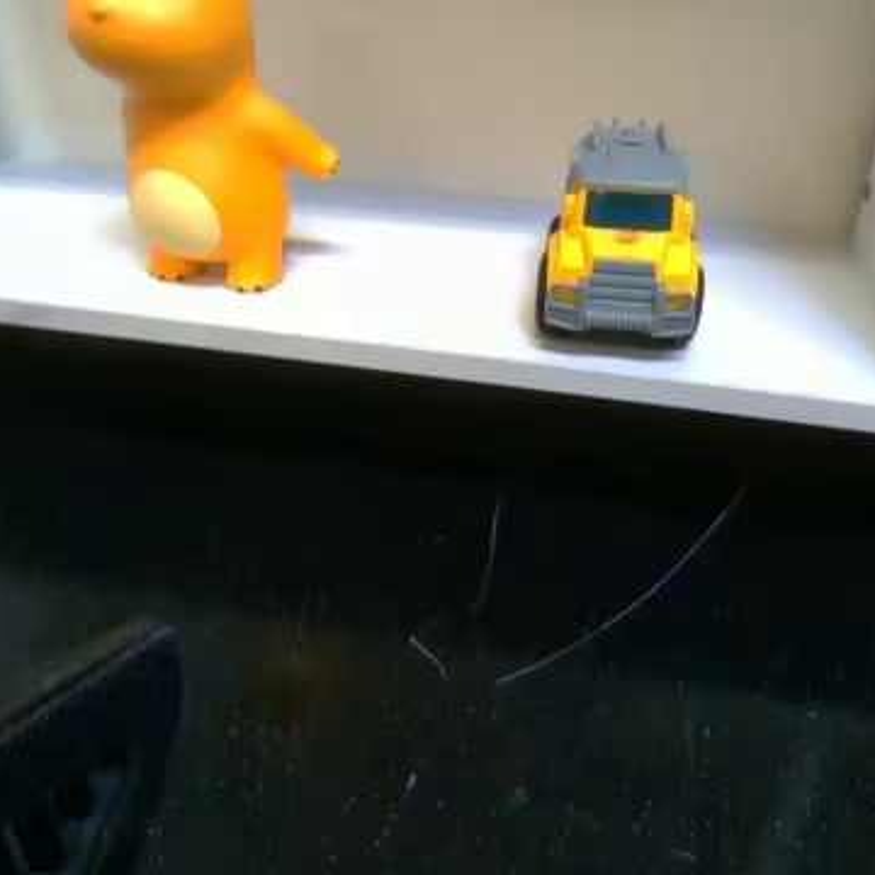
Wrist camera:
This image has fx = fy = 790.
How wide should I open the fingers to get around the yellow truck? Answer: Around 54 mm, I'd say.
